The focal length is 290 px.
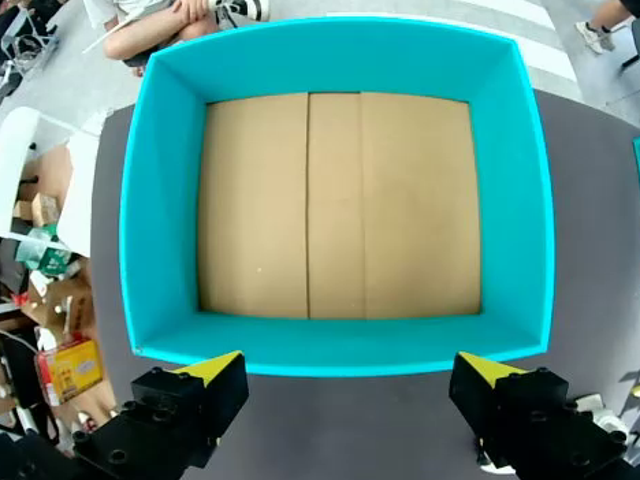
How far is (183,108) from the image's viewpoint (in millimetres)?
299

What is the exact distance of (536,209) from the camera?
0.645 feet

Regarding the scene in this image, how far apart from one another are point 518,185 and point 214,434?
0.29 meters

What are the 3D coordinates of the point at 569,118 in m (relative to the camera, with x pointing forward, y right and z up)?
(0.306, 0.395, 0.205)

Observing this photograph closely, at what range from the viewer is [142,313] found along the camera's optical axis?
23.3 centimetres

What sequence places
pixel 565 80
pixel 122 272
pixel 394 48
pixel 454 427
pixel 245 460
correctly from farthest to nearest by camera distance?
pixel 565 80, pixel 245 460, pixel 454 427, pixel 394 48, pixel 122 272

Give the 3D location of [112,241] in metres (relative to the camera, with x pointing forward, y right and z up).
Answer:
(0.373, -0.330, 0.000)

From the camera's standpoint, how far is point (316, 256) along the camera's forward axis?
336 millimetres

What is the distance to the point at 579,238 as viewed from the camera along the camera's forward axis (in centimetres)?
30.2

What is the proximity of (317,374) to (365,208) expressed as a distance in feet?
0.65

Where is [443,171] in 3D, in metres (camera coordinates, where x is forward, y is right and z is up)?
(0.323, 0.149, 0.085)

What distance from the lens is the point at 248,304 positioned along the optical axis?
34.2cm

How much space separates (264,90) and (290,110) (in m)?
0.04

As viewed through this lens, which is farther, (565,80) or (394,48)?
(565,80)

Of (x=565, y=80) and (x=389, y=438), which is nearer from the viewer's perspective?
(x=389, y=438)

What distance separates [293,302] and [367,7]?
1.48 metres

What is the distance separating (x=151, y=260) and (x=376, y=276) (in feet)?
0.81

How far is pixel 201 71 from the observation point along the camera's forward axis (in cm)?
27.0

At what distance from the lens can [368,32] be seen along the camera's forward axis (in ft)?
0.71

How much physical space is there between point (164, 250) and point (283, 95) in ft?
0.78

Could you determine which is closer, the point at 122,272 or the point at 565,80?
the point at 122,272

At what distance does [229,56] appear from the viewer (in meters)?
0.25

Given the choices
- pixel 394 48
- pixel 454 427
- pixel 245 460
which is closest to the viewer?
pixel 394 48
